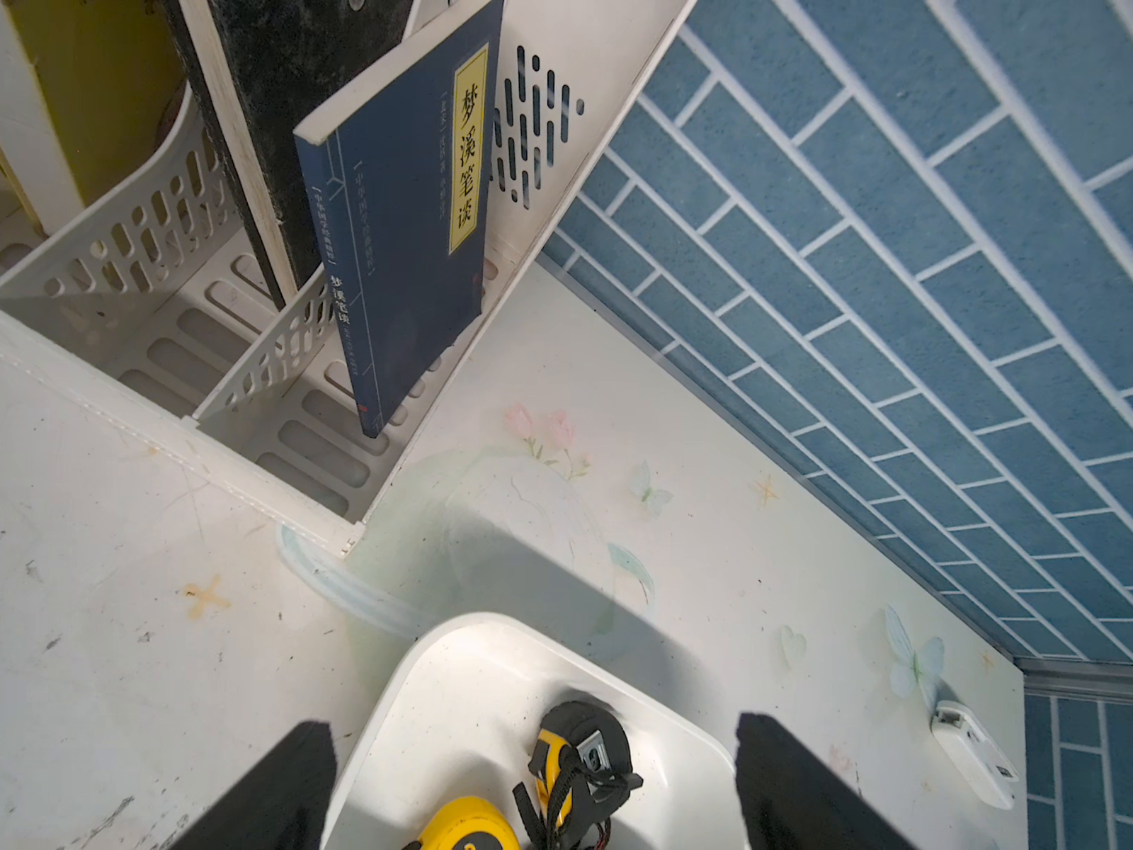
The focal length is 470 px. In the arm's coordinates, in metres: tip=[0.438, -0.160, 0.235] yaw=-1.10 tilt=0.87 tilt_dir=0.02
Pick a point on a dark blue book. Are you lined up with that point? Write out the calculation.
Dark blue book: pixel (394, 157)
Where the gripper would land if it went straight down: (362, 648)
Gap right in the image ~ -0.029 m, after correcting for the viewing angle (in raw pixels, the point is right of the landing spot)
Gap up in the image ~ 0.181 m
Image right, in the arm's axes = (cos(yaw), sin(yaw)) = (cos(-1.10), sin(-1.10)) = (0.454, -0.891)
Image up, in the arm's axes = (-sin(yaw), cos(yaw)) = (0.891, 0.454)
Move = gap right * image right + gap up * image up = -0.029 * (0.454, -0.891) + 0.181 * (0.891, 0.454) = (0.148, 0.108) m
Target = tip + move = (0.438, -0.160) + (0.148, 0.108) = (0.586, -0.052) m
Distance to move = sqrt(0.148**2 + 0.108**2) = 0.183 m
Lined up (within 0.02 m)? 0.183 >= 0.02, so no
